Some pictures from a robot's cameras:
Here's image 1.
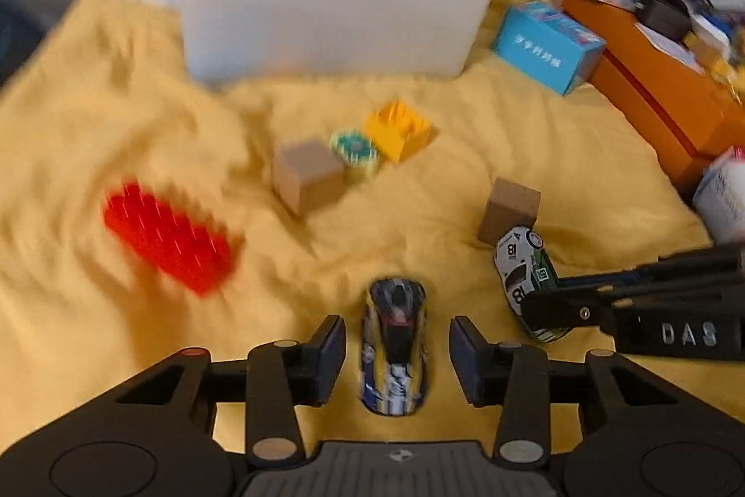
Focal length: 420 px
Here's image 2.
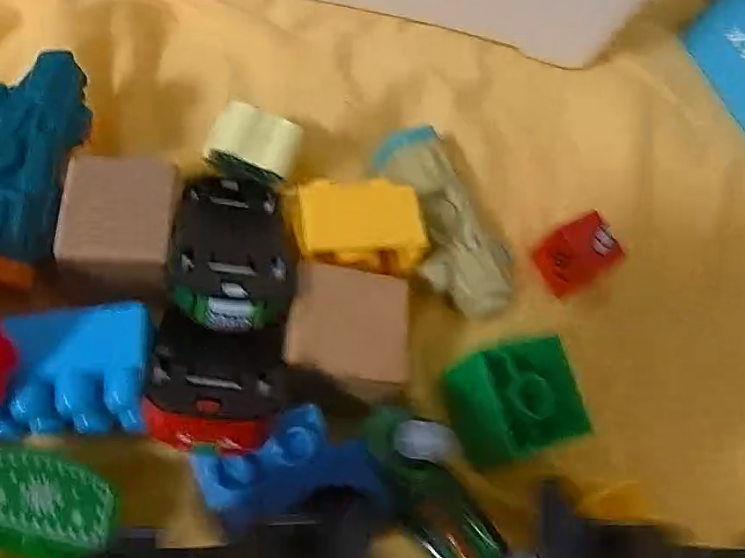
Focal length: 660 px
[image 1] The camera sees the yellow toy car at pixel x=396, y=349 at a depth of 17.3 cm.
